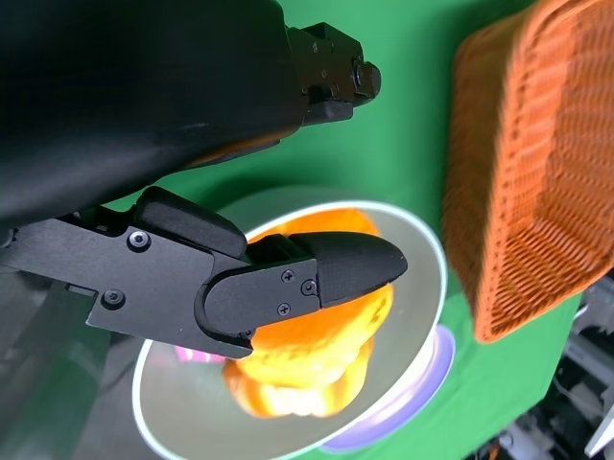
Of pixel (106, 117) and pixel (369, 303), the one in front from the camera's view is pixel (106, 117).
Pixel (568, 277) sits 38.2 cm from the camera.
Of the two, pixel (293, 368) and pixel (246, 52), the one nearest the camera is pixel (246, 52).
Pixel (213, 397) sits 26.3 cm from the camera.
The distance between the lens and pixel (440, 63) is 27.4 cm.
